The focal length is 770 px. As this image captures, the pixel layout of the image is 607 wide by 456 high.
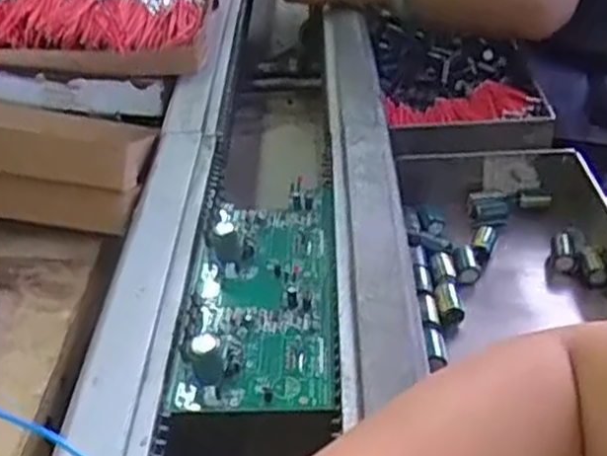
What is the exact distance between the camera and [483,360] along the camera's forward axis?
1.132 feet

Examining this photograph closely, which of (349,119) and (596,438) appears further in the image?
(349,119)

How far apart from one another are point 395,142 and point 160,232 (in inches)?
8.69

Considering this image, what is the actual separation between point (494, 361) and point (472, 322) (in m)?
0.20

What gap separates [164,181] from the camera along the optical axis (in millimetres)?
608

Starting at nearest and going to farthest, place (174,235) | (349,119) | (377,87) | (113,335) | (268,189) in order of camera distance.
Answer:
(113,335) < (174,235) < (349,119) < (377,87) < (268,189)

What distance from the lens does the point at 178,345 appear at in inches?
17.96

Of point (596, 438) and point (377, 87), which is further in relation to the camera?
point (377, 87)

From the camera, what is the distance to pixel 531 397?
330mm

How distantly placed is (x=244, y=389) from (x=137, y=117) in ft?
1.37

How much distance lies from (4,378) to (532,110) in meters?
0.49

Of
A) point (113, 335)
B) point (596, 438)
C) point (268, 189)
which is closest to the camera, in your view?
point (596, 438)

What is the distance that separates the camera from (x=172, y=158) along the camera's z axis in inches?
25.03

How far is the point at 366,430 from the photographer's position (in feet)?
1.03

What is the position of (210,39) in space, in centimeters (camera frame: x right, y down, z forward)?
(-9.9, -20.0, 80.9)

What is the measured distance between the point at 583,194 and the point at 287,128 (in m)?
0.36

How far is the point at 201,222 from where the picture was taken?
558 millimetres

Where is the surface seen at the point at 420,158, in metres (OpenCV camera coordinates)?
(0.097, -0.058, 0.632)

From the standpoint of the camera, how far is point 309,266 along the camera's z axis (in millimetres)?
526

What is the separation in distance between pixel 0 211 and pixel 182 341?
23.0cm

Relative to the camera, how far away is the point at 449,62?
806 mm

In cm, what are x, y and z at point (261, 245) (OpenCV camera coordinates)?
(-3.0, 1.2, 54.7)
